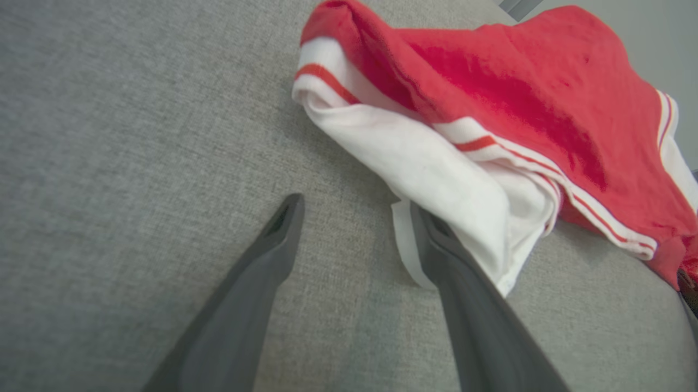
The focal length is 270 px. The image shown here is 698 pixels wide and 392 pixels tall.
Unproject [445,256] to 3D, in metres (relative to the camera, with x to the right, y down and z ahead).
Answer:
(0.027, 0.020, 0.075)

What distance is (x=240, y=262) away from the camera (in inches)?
2.83

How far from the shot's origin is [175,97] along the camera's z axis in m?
0.09

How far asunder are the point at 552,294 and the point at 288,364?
5.43 inches

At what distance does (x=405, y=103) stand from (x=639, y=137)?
0.674ft

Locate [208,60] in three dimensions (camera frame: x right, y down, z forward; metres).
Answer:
(-0.053, -0.047, 0.097)

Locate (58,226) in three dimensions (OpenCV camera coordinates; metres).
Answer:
(-0.079, 0.011, 0.066)

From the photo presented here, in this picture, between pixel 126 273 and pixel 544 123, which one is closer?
pixel 126 273

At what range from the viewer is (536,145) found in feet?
0.43

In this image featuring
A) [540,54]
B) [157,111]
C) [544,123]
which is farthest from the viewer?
[540,54]

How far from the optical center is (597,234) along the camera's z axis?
0.563ft

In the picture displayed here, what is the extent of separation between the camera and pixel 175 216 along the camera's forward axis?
0.08 m

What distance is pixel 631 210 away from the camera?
15.0 centimetres

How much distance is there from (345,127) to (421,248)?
4.7cm

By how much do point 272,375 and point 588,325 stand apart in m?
0.17

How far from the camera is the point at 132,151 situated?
7.8cm

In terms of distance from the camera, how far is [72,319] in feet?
0.21

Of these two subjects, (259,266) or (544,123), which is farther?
(544,123)

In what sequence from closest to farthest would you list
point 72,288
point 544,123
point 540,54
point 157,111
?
point 72,288 → point 157,111 → point 544,123 → point 540,54

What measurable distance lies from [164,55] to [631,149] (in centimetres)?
26.6

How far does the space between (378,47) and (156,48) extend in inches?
3.07

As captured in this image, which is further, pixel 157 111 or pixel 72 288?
pixel 157 111

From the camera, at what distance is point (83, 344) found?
0.206 feet
